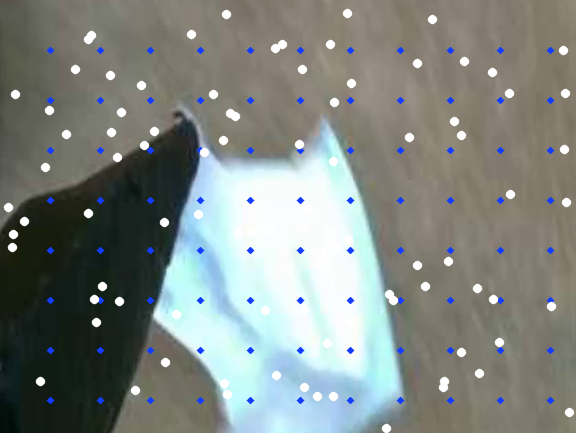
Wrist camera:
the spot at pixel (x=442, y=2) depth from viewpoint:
32 centimeters.
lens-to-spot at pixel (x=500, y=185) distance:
30 centimeters.
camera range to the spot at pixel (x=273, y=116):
34 centimeters.
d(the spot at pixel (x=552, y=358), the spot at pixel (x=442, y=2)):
14 centimeters.
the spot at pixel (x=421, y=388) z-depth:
30 centimeters.
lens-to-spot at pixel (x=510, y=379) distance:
29 centimeters.
